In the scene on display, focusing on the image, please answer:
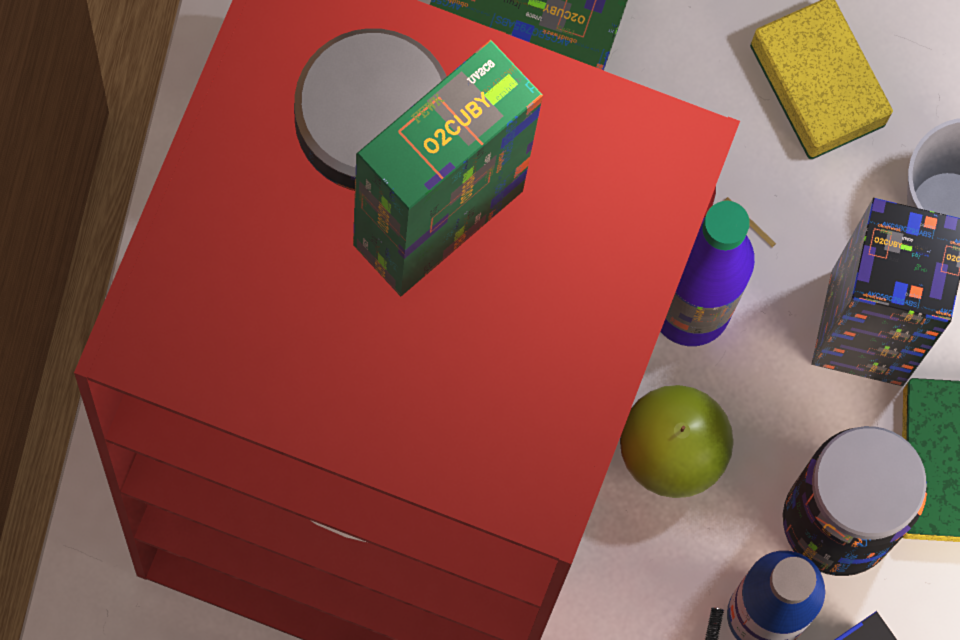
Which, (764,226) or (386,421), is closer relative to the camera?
(386,421)

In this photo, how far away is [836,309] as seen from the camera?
7.871 feet

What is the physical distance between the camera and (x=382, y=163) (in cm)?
167.2

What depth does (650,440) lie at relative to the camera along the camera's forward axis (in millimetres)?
2407

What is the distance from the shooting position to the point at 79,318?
344.1cm

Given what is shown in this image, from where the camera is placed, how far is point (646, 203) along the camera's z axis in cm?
185.3

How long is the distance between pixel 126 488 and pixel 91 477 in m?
0.335

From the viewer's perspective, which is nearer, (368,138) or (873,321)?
(368,138)

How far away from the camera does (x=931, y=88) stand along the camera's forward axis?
2.553 m

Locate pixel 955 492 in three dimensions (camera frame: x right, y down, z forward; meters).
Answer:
(0.343, 0.124, 2.452)

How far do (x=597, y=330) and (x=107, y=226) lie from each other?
66.67 inches

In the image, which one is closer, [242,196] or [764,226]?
[242,196]

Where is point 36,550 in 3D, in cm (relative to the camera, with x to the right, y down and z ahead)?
(-44.1, 22.9, 338.2)

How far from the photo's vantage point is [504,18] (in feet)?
8.292

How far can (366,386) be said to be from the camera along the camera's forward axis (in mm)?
1821

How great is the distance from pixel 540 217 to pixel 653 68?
0.718 m

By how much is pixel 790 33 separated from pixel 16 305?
0.925m
